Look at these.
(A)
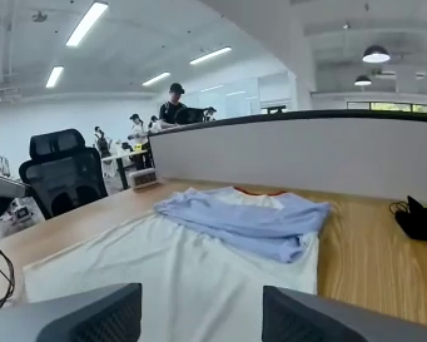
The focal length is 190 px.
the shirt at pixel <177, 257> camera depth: 1.1 feet
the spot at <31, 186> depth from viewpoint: 2.7 feet
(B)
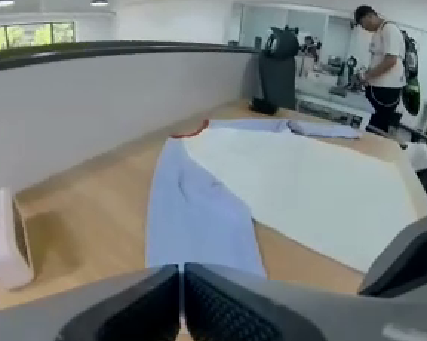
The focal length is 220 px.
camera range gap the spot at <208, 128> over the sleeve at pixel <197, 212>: 1.1 feet
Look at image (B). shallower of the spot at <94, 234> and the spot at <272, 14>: the spot at <94, 234>
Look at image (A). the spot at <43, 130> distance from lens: 14.1 feet
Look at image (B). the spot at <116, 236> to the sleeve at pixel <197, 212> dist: 0.5 feet
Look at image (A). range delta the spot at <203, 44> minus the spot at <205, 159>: 13.6 feet
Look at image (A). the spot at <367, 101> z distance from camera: 16.5 feet
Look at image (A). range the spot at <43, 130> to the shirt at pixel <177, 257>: 20.9 feet
